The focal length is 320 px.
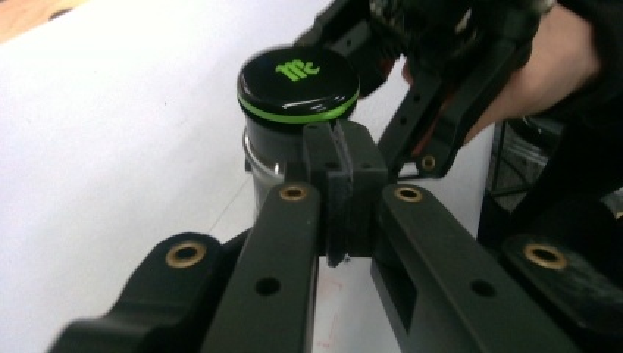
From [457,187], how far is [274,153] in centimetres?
24.5

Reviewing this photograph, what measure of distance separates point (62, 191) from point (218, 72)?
18.4cm

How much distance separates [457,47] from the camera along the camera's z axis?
0.118 meters

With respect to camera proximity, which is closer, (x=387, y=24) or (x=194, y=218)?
(x=387, y=24)

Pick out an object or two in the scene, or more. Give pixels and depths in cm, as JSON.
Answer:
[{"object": "black lid", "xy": [297, 72], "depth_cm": 11.2}, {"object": "jar", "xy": [265, 158], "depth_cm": 12.4}]

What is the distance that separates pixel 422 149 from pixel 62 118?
1.025ft

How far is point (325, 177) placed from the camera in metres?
0.083

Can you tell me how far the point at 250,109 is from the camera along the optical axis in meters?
0.107

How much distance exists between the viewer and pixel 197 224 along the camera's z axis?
9.79 inches

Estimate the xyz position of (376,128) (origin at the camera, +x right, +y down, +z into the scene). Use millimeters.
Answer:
(68, -50, 334)

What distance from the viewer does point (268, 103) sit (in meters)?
0.103

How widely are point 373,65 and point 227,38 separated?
0.274m

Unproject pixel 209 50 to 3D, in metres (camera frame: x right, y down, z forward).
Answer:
(-0.117, -0.144, 0.363)

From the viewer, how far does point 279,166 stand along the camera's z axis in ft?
0.407

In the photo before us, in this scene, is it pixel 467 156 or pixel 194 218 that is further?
pixel 467 156

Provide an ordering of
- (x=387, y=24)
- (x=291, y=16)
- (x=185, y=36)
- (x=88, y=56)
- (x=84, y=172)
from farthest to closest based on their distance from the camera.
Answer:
(x=291, y=16), (x=185, y=36), (x=88, y=56), (x=84, y=172), (x=387, y=24)

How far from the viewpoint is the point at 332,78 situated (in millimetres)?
112

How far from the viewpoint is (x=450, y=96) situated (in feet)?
0.435
